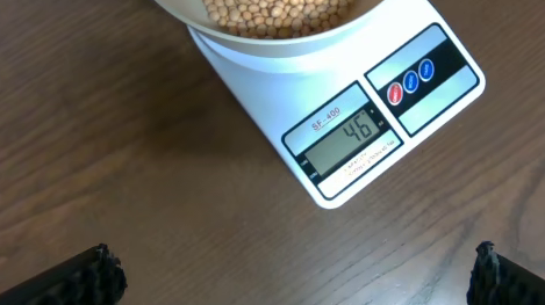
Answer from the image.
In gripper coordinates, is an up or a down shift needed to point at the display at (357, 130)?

down

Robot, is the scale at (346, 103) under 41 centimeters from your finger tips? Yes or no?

yes

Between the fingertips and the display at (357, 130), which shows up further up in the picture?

the display at (357, 130)

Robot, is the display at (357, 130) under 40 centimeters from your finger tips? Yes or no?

yes

